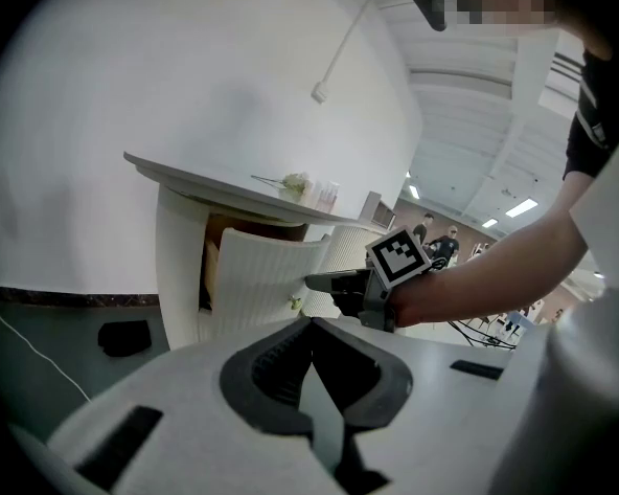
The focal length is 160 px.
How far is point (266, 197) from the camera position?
157 mm

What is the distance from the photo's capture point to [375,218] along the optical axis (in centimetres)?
171.5

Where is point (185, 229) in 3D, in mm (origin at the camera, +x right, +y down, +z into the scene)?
(-202, -27, 219)

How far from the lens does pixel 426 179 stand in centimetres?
400.5

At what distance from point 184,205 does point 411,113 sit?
258.5cm

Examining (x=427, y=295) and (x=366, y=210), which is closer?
(x=427, y=295)

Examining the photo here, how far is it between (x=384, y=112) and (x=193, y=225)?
68.74 inches

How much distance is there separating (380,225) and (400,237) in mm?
1894

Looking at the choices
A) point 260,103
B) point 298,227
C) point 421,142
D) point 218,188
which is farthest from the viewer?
point 421,142

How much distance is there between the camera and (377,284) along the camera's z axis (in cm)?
19.5

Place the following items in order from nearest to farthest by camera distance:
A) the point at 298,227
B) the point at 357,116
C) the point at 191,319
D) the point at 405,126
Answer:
the point at 191,319, the point at 298,227, the point at 357,116, the point at 405,126

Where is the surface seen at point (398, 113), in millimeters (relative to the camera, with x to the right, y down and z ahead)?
(985, -1467, 1267)

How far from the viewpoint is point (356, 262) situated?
929 mm

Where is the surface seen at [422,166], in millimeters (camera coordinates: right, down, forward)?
(3032, -2132, 3383)

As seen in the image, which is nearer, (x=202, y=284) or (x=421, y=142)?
(x=202, y=284)

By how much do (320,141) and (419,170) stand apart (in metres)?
4.433

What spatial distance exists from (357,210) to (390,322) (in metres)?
1.484

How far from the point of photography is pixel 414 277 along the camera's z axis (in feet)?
0.610

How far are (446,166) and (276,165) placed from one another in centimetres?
412.9

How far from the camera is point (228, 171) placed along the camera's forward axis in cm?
62.4

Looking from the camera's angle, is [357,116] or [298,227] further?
[357,116]

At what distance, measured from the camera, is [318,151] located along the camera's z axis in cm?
89.2

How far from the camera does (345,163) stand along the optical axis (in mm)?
1110
